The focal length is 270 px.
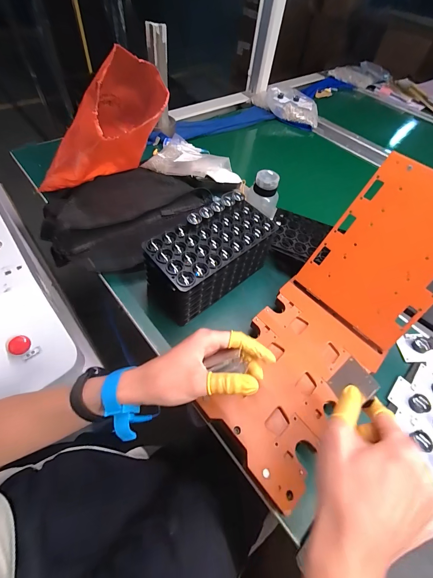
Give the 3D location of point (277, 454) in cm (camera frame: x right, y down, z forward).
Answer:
(6.9, 17.4, 33.9)

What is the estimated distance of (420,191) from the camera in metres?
0.343

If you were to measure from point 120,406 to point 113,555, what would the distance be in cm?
25.5

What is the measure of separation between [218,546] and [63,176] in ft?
2.064

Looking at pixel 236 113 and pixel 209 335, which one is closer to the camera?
pixel 209 335

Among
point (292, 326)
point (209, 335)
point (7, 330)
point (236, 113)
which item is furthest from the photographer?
point (236, 113)

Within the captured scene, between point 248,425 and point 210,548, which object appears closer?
point 248,425

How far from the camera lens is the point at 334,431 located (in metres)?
0.258

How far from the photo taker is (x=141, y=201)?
1.685 ft

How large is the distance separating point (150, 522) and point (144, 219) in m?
0.459

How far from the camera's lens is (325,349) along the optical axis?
1.339 ft

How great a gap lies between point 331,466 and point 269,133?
91.5 centimetres

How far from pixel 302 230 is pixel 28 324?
499 mm

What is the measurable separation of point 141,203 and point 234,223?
0.684 ft

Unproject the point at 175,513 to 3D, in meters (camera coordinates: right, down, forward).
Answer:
(-0.055, 0.302, 0.447)

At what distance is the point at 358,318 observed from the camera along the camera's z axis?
1.342 ft

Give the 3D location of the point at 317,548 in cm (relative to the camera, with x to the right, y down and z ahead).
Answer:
(7.3, 17.9, 23.0)

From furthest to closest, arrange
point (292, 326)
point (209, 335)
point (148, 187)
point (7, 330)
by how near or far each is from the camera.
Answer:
point (148, 187)
point (7, 330)
point (292, 326)
point (209, 335)

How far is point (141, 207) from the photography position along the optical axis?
513 millimetres

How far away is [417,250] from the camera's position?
1.168 ft

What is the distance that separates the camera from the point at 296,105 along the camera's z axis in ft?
2.707

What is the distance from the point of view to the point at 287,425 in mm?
354

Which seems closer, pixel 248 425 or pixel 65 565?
pixel 248 425
